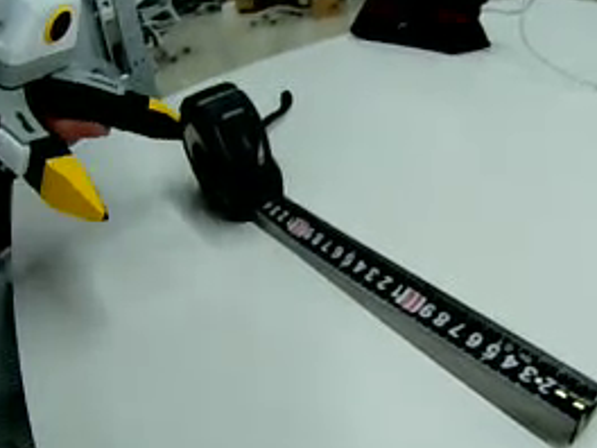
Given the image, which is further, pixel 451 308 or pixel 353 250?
pixel 353 250

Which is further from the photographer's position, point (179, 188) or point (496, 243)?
point (179, 188)

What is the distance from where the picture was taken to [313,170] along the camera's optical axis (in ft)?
1.201

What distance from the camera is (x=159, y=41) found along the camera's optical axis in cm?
414.2

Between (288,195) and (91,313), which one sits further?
(288,195)

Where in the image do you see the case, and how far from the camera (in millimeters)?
[229,143], 311 millimeters

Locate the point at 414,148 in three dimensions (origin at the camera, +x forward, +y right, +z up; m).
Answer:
(0.364, 0.090, 0.060)

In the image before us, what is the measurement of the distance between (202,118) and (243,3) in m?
4.732

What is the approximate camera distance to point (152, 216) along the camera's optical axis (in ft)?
1.204

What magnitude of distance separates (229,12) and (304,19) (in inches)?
48.50

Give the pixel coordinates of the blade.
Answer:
(414, 306)

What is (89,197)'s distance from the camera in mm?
251

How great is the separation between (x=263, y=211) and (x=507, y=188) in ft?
0.537

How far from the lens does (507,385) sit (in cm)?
17.1

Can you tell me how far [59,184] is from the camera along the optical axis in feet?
0.820

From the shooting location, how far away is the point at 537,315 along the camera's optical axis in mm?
206

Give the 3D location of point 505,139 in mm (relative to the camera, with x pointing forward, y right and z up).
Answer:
(352, 162, 70)

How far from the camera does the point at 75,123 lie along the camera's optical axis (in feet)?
1.116

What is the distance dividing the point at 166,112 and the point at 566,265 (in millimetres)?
296
